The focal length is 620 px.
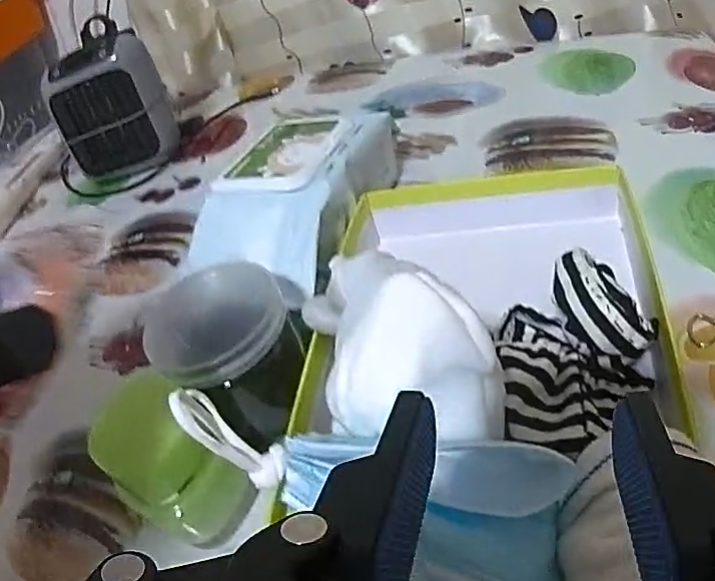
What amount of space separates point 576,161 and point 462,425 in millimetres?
264

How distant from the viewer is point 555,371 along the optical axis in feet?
0.729

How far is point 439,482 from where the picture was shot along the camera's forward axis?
162 mm

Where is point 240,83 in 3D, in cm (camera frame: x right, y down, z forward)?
(-14.8, -23.9, 70.0)

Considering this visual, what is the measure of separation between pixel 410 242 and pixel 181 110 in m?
0.436

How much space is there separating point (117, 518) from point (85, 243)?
28.9 centimetres

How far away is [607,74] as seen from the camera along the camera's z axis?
472 mm

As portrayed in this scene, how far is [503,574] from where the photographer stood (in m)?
0.154

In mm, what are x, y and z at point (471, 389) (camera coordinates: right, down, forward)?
(35, 31, 189)

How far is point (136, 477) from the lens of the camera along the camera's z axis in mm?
215

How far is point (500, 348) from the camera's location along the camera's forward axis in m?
0.230

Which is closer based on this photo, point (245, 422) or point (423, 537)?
point (423, 537)

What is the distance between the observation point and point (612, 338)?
0.741 feet

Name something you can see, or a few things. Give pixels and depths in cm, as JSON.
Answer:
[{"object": "jar", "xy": [221, 325], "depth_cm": 26.9}, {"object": "face mask", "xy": [467, 510], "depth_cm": 16.0}, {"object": "white toy", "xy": [412, 345], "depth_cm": 18.8}, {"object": "green-rimmed box", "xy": [635, 244], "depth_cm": 28.2}]

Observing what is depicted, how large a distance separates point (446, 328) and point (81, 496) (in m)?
0.230

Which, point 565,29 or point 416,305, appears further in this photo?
point 565,29

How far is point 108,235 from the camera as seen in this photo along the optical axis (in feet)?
1.618

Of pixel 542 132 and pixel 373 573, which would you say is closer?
pixel 373 573
